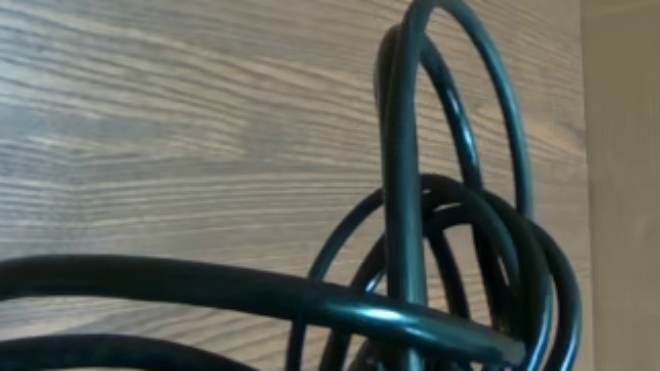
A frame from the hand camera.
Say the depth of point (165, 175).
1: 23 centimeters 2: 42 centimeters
2
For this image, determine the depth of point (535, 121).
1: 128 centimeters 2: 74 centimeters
2
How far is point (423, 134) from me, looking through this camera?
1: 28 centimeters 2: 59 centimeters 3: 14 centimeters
2
